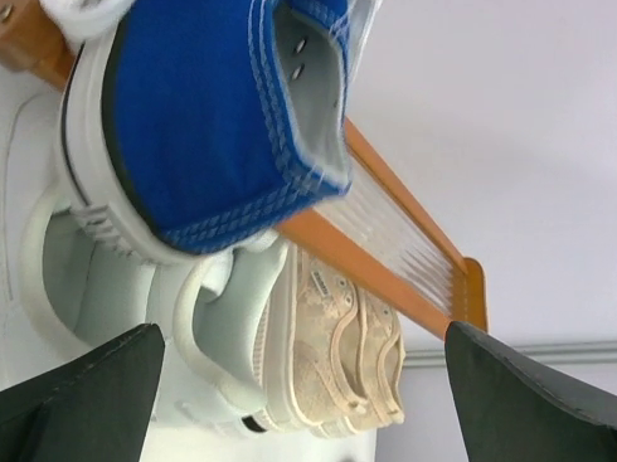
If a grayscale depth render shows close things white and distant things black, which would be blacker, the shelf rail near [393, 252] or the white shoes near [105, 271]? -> the shelf rail
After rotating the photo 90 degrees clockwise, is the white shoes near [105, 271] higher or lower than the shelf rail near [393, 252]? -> higher
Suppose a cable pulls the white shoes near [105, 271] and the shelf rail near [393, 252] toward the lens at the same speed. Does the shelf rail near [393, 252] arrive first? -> no
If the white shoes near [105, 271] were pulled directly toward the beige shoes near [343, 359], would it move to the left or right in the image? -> right
